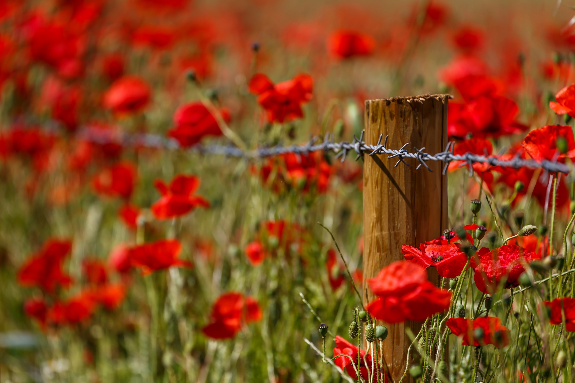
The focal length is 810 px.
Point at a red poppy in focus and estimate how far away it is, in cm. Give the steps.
Position in the image: (405, 294)
Endpoints: (371, 290), (450, 299)
Size in the image = √((450 - 371)² + (299 - 290)²) = 80 px
Physical size ≈ 7.5 cm
Distance = focal length · physical size / size in the image = 810 · 7.5 / 80 = 75.9 cm
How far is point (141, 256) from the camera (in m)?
1.123
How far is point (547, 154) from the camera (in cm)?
85.4
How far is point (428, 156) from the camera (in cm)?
88.2
